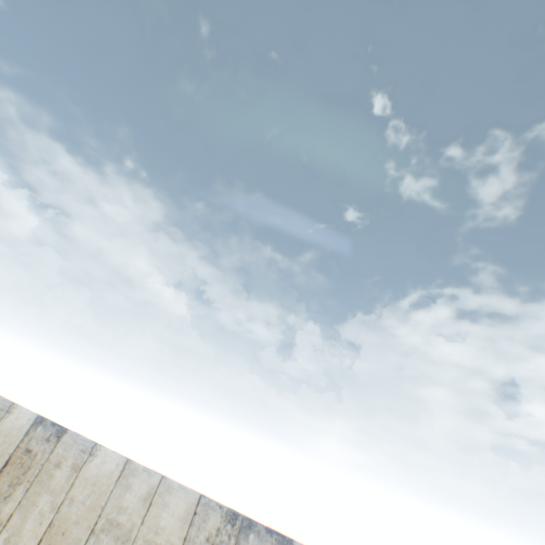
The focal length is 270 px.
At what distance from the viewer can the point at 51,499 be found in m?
7.54

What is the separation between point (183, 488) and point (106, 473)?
2357mm

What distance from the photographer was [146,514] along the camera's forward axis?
7.06 m

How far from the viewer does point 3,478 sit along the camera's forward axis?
800 cm

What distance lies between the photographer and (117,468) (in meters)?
7.74

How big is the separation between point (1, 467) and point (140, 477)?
4536 millimetres

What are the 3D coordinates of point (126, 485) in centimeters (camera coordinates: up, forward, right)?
(-586, 748, -401)

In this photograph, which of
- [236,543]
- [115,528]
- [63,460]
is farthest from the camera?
[63,460]

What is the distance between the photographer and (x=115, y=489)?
747cm

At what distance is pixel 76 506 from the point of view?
7.37 m

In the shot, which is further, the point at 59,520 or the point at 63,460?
the point at 63,460

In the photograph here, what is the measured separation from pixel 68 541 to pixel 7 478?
9.42ft

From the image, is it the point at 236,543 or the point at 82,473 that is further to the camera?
the point at 82,473

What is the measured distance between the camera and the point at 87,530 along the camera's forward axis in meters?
7.05

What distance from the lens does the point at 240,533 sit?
21.7 ft

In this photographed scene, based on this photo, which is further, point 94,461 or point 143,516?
point 94,461

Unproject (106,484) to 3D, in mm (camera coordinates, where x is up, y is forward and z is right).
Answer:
(-5873, 7562, -4597)

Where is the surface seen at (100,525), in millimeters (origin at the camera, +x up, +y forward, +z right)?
(-6562, 7059, -4445)

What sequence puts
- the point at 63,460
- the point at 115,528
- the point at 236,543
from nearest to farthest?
the point at 236,543 → the point at 115,528 → the point at 63,460

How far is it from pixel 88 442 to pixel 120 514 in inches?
89.1

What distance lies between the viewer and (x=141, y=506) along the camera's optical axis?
283 inches

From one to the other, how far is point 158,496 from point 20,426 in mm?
5410

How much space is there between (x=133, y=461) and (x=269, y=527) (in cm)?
416
